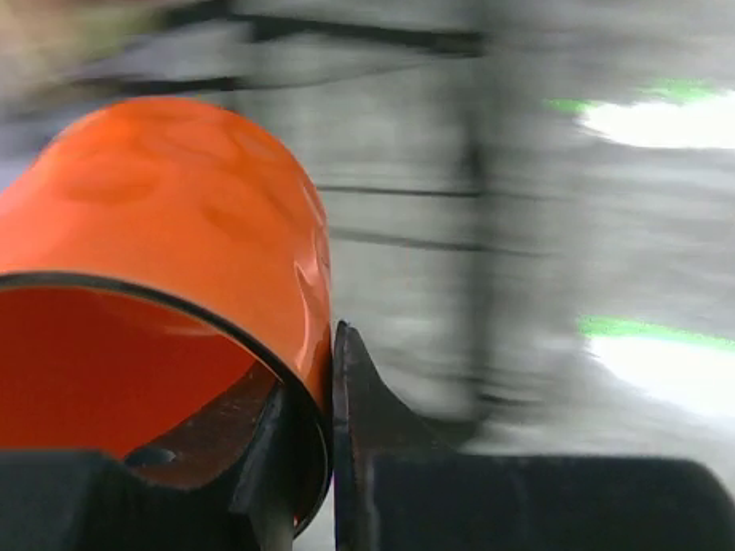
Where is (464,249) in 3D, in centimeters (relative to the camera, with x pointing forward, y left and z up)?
(44.0, -6.7, 1.8)

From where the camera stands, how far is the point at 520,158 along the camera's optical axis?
39.3 cm

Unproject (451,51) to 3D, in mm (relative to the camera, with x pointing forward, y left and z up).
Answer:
(423, -57, 152)

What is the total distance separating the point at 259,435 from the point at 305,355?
28 millimetres

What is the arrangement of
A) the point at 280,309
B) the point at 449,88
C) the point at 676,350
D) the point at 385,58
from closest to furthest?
the point at 280,309, the point at 676,350, the point at 449,88, the point at 385,58

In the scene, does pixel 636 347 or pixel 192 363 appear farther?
pixel 636 347

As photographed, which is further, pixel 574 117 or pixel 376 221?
pixel 376 221

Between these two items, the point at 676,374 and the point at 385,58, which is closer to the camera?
the point at 676,374

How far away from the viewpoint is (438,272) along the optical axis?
46.4 centimetres

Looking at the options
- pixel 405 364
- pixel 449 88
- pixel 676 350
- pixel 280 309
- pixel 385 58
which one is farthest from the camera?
pixel 405 364

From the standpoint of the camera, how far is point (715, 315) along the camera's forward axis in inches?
12.45

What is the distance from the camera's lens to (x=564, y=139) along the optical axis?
1.206ft

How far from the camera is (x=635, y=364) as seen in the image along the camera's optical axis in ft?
1.160

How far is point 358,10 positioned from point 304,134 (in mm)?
128

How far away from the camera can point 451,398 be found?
1.549 feet

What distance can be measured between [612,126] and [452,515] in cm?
35.0

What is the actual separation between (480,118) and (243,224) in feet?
1.060

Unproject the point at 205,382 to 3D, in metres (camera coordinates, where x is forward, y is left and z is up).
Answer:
(0.158, 0.041, -0.027)

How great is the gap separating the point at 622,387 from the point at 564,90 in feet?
0.567

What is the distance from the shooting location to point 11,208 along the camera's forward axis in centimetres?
10.9

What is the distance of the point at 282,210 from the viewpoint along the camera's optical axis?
132 mm

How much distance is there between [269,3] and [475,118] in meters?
0.285

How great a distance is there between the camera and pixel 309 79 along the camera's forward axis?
0.557m
